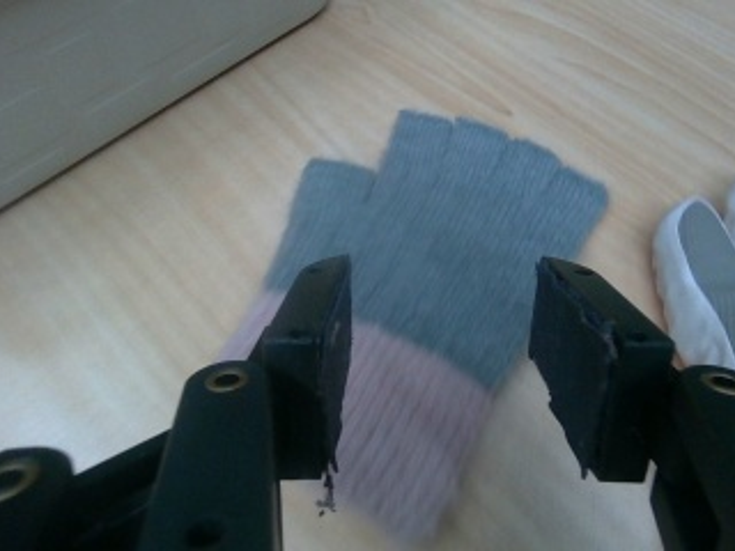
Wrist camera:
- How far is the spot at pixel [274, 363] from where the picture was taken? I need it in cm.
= 7.3
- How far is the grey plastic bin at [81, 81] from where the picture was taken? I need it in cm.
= 18.9
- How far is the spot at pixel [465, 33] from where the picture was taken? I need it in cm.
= 25.0
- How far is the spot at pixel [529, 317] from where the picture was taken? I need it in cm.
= 16.4
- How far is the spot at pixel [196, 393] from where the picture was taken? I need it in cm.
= 6.8
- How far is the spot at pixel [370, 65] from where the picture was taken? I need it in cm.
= 24.0
